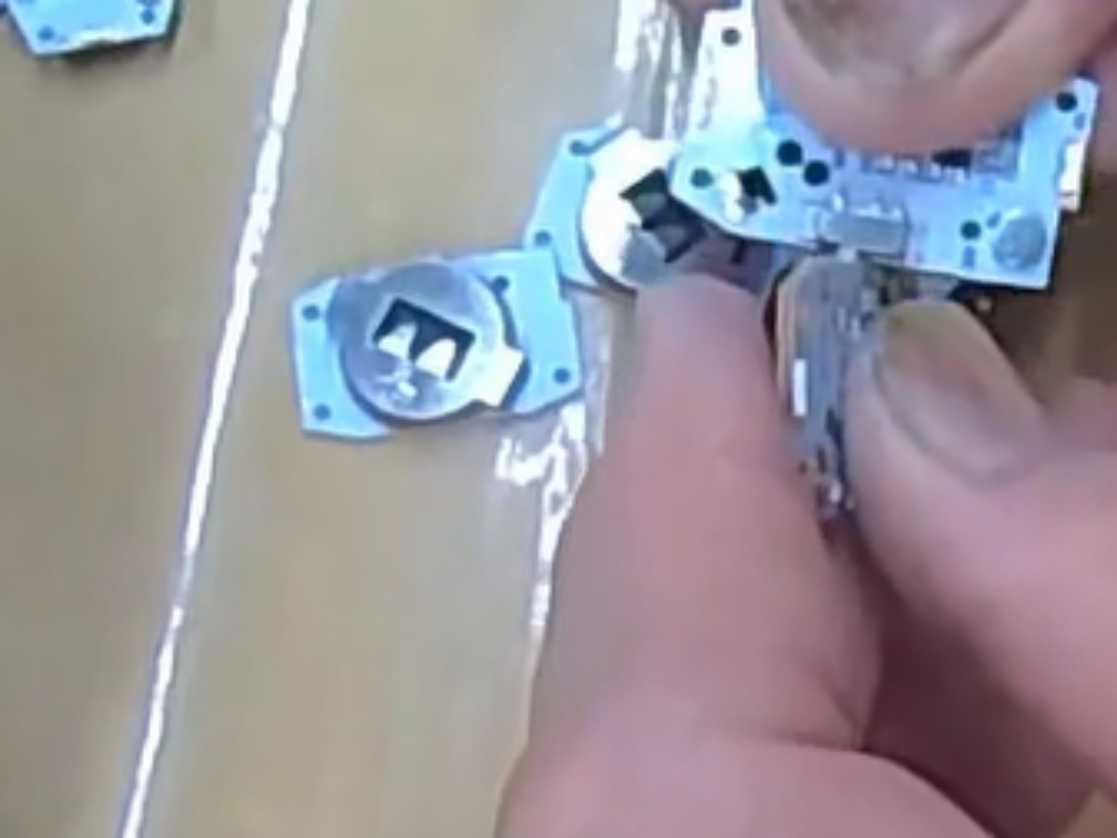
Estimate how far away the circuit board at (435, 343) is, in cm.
21.8
